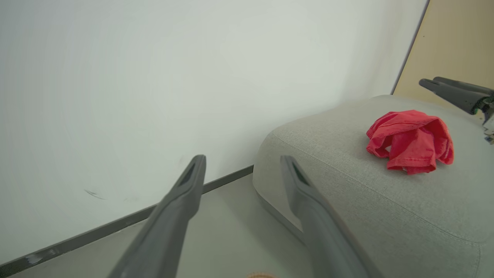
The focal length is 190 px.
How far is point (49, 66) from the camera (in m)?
0.383
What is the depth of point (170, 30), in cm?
48.9
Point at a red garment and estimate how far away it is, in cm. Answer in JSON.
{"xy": [409, 130], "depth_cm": 38.5}
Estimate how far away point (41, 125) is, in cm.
41.2
